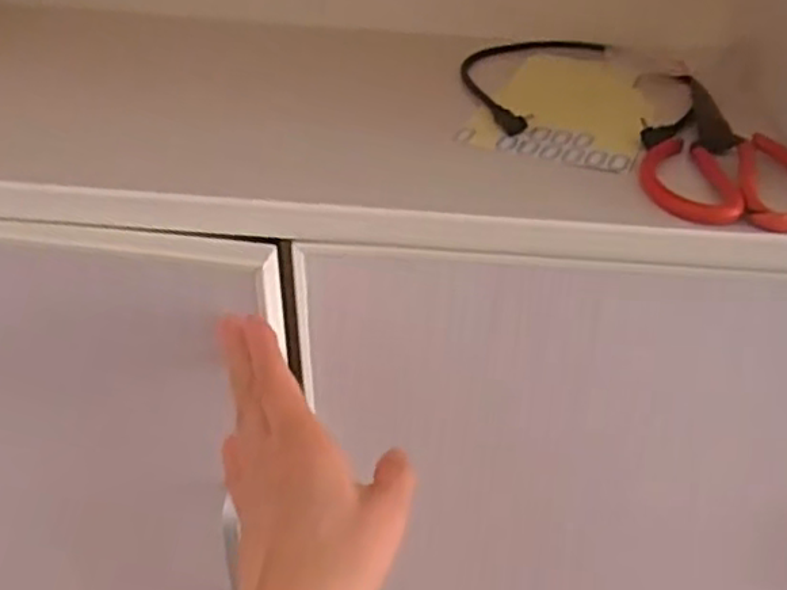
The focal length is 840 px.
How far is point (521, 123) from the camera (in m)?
0.571
